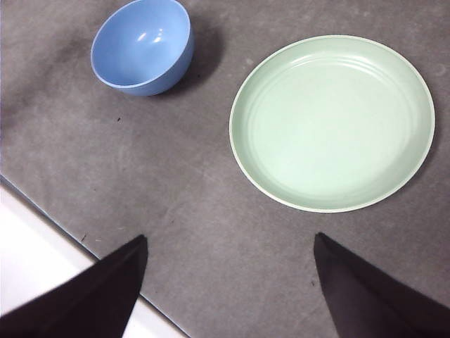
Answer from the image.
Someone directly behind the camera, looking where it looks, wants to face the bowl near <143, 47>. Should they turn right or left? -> Left.
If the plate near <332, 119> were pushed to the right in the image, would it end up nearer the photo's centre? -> No.
